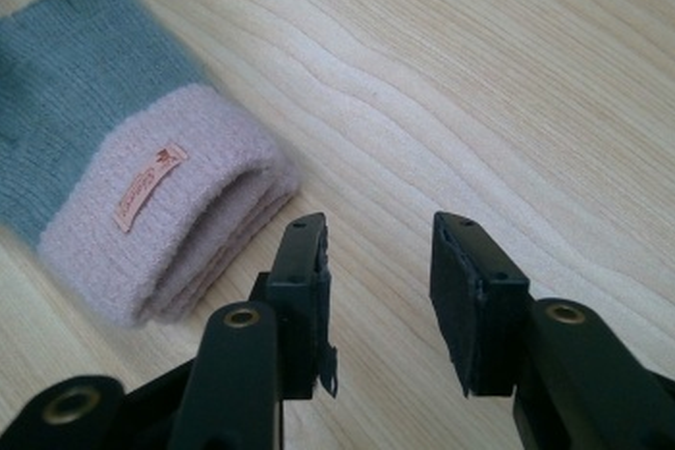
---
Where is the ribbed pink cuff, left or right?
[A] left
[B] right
A
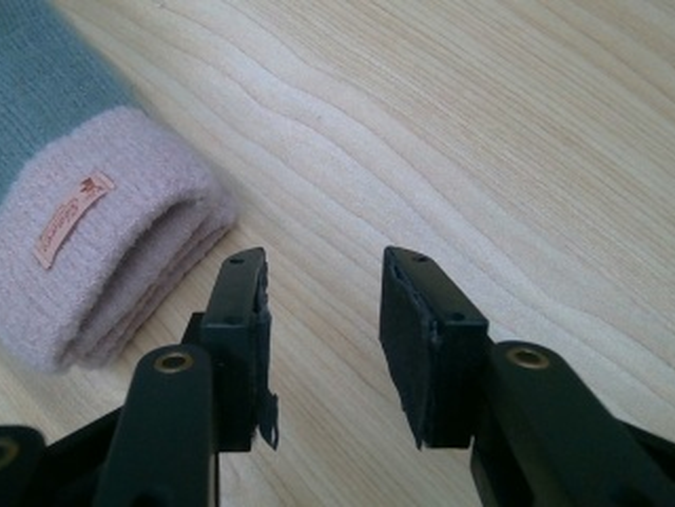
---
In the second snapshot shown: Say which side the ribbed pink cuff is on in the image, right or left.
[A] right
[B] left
B
